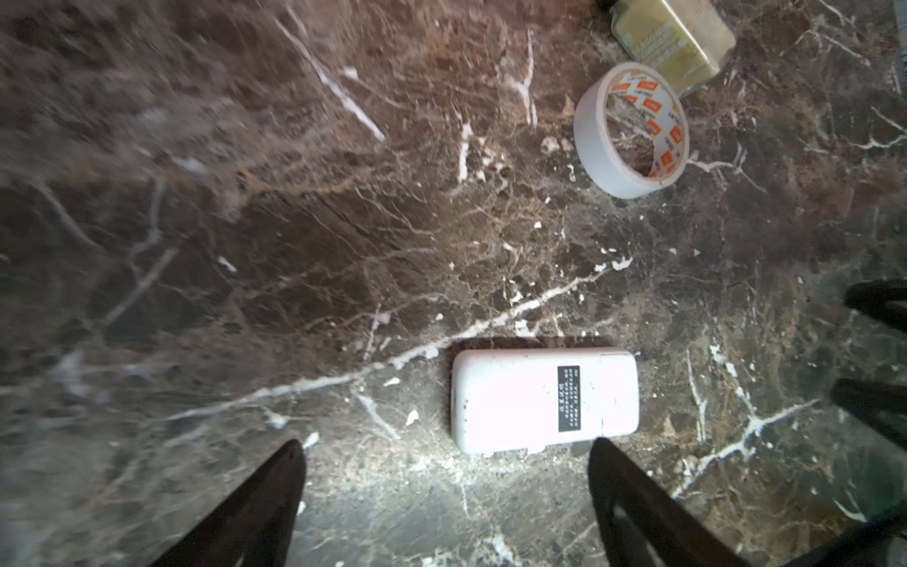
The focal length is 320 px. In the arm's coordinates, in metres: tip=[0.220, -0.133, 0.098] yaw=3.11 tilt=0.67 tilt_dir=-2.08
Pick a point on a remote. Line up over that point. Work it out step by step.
Remote: at (544, 400)
Spot straight below the gripper: (383, 388)
Error right in the image ≈ 0.094 m
Error up in the image ≈ -0.010 m
Image right, in the arm's axes = (cos(yaw), sin(yaw)) = (cos(3.11), sin(3.11)) = (-1.000, 0.032)
Image up, in the arm's axes = (-sin(yaw), cos(yaw)) = (-0.032, -1.000)
Move = error right × image right + error up × image up = 0.094 × (-1.000, 0.032) + (-0.010) × (-0.032, -1.000) = (-0.094, 0.013) m
Goal = tip + move = (0.220, -0.133) + (-0.094, 0.013) = (0.126, -0.120) m
Length of the move = √((-0.094)² + 0.013²) = 0.095 m
Lined up already (within 0.02 m)? 0.095 ≥ 0.02, so no
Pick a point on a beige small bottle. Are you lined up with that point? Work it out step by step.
Beige small bottle: at (671, 34)
Spot straight below the gripper: (383, 388)
Error right in the image ≈ 0.206 m
Error up in the image ≈ 0.236 m
Image right, in the arm's axes = (cos(yaw), sin(yaw)) = (cos(3.11), sin(3.11)) = (-1.000, 0.032)
Image up, in the arm's axes = (-sin(yaw), cos(yaw)) = (-0.032, -1.000)
Move = error right × image right + error up × image up = 0.206 × (-1.000, 0.032) + 0.236 × (-0.032, -1.000) = (-0.214, -0.229) m
Goal = tip + move = (0.220, -0.133) + (-0.214, -0.229) = (0.006, -0.362) m
Length of the move = √((-0.214)² + (-0.229)²) = 0.313 m
Lined up (within 0.02 m)? 0.313 ≥ 0.02, so no
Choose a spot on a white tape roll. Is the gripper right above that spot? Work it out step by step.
White tape roll: at (596, 142)
Spot straight below the gripper: (383, 388)
Error right in the image ≈ 0.144 m
Error up in the image ≈ 0.153 m
Image right, in the arm's axes = (cos(yaw), sin(yaw)) = (cos(3.11), sin(3.11)) = (-1.000, 0.032)
Image up, in the arm's axes = (-sin(yaw), cos(yaw)) = (-0.032, -1.000)
Move = error right × image right + error up × image up = 0.144 × (-1.000, 0.032) + 0.153 × (-0.032, -1.000) = (-0.149, -0.148) m
Goal = tip + move = (0.220, -0.133) + (-0.149, -0.148) = (0.071, -0.281) m
Length of the move = √((-0.149)² + (-0.148)²) = 0.210 m
Lined up (within 0.02 m)? 0.210 ≥ 0.02, so no
